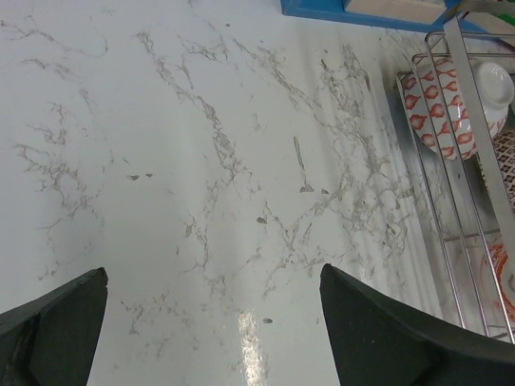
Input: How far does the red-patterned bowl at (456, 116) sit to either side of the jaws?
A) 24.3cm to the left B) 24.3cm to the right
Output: B
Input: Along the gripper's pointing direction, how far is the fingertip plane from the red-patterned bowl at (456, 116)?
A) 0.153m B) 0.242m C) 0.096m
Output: B
